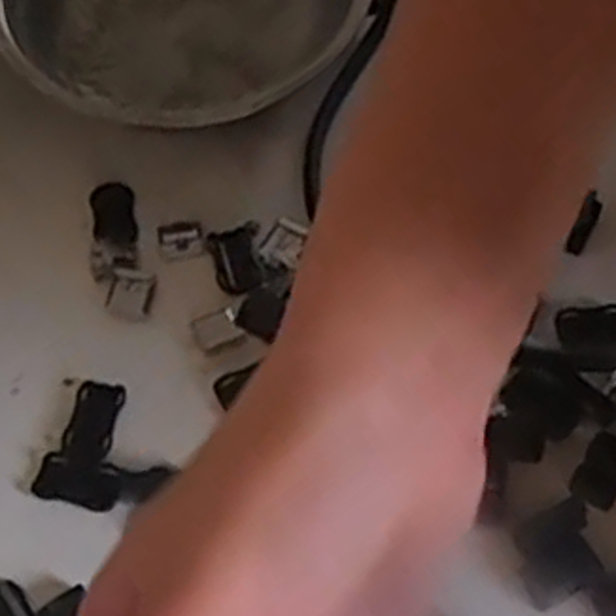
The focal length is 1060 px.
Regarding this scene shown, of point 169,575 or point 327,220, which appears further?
point 327,220

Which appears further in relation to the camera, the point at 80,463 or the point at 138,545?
the point at 80,463

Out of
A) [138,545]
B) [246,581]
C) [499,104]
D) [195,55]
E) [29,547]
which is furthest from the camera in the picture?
[195,55]

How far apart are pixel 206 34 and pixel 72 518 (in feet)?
0.922

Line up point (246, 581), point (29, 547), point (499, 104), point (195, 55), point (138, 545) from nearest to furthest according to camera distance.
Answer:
point (246, 581)
point (138, 545)
point (499, 104)
point (29, 547)
point (195, 55)

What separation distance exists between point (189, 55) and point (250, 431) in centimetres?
39.1

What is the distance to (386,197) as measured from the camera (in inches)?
9.23

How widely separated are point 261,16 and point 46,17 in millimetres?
114

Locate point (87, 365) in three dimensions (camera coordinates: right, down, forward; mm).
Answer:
(-94, 25, 458)

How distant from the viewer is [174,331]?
465mm

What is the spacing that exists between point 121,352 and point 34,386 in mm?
39

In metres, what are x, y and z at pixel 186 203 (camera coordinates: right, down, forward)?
(-0.059, -0.050, 0.511)

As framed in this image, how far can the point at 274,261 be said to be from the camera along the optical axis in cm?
48.3

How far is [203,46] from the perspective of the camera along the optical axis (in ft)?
1.871

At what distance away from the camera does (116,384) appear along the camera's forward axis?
1.476 ft

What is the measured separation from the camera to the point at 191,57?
56.7cm

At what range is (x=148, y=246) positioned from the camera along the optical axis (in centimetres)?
49.8

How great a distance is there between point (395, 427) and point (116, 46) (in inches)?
15.83

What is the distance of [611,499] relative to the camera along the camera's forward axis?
42.5 centimetres

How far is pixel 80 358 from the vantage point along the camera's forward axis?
0.459 m

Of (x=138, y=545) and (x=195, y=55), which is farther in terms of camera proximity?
(x=195, y=55)

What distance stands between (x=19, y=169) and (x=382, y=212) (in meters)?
0.329

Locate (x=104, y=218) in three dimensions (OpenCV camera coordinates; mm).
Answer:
(-96, -43, 505)
